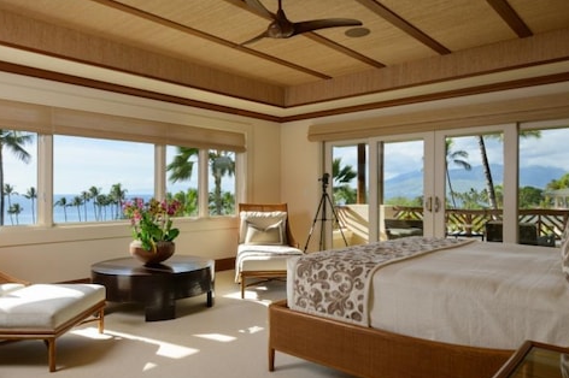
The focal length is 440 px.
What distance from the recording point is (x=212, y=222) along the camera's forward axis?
5833mm

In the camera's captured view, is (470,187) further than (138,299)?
Yes

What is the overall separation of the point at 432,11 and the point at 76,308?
134 inches

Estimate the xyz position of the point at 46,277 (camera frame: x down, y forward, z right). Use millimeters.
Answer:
(854, 4213, -2293)

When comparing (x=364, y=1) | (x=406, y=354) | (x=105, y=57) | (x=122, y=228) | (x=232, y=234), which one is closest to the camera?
(x=406, y=354)

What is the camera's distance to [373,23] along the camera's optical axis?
148 inches

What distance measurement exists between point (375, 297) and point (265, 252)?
2514mm

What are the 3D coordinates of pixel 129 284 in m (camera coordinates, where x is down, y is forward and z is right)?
(0.78, 3.55, -1.25)

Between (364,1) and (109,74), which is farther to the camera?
(109,74)

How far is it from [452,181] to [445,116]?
0.75m

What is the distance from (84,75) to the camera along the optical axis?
4.39m

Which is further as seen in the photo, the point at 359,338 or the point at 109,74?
the point at 109,74

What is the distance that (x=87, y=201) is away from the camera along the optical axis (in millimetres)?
4708

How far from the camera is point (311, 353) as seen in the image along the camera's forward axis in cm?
244

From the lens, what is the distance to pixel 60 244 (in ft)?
14.3

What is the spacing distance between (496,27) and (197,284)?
11.2ft

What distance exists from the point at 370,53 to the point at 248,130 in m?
2.30

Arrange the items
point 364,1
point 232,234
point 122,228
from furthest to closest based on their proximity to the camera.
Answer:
point 232,234 > point 122,228 > point 364,1

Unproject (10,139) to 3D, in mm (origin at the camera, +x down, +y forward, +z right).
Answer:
(-472, 4126, -2591)

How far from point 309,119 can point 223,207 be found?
1.77 metres

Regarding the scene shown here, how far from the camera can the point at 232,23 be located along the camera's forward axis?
3.72m

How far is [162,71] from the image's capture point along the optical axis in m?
4.58

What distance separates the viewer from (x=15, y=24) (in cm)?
348
